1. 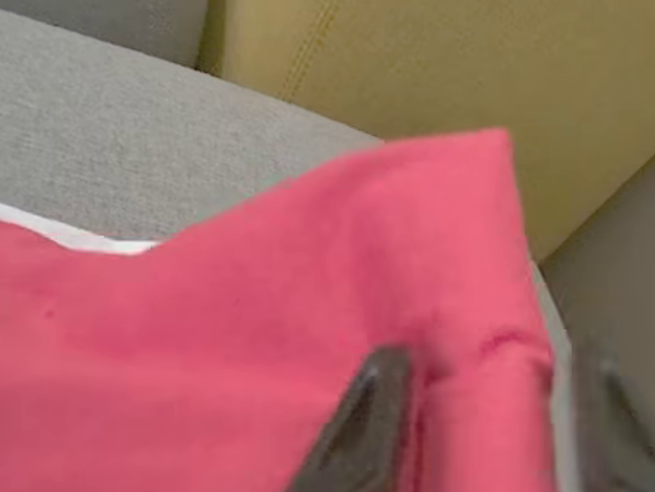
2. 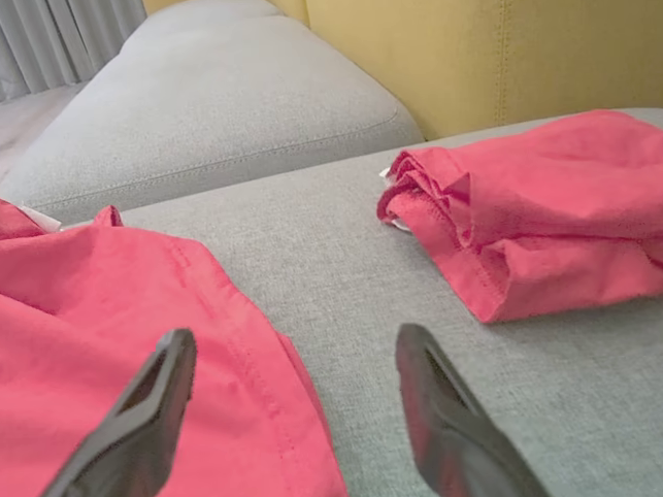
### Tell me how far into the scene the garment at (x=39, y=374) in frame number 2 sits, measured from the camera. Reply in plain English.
About 20.3 centimetres from the camera.

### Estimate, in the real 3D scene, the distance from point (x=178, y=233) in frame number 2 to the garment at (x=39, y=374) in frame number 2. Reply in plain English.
13.8 centimetres

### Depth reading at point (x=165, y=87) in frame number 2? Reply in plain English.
The camera is 80.0 centimetres from point (x=165, y=87) in frame number 2.

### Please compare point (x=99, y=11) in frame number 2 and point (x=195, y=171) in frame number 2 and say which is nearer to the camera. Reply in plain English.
That's point (x=195, y=171) in frame number 2.

